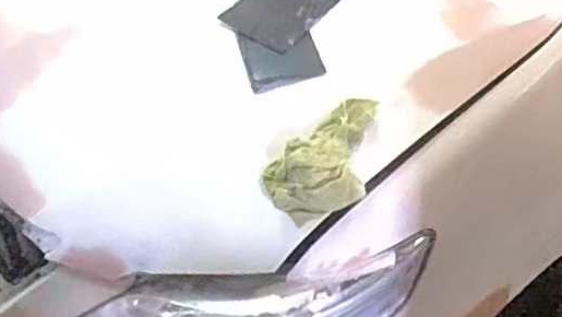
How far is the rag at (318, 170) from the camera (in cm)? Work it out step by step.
Endpoints: (259, 184), (378, 104)
True size ≈ 19.4 cm
Apparent size = √((378 - 259)² + (184 - 104)²) = 143 px
Focal length ≈ 640 px
Depth = focal length · true size / apparent size = 640 · 19.4 / 143 = 86.8 cm
